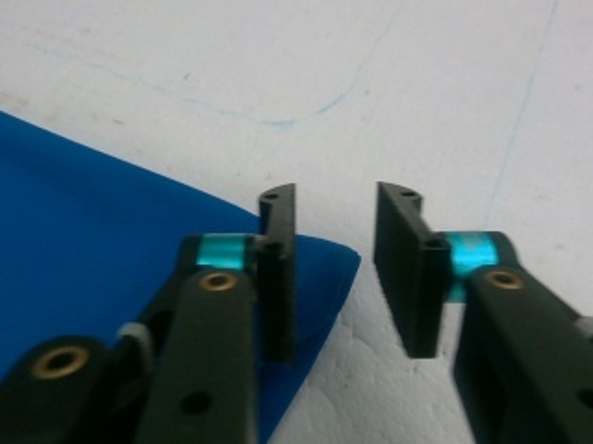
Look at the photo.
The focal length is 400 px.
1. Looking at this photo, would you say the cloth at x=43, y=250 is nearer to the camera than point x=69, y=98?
yes
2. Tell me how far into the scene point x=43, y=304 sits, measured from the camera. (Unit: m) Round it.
Somewhere near 0.13 m.
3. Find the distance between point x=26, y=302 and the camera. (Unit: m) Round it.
The depth is 0.13 m.
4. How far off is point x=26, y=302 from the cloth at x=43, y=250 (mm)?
20 mm or so.
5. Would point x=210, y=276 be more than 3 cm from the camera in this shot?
yes
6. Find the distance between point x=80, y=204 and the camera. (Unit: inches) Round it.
Looks like 6 in.
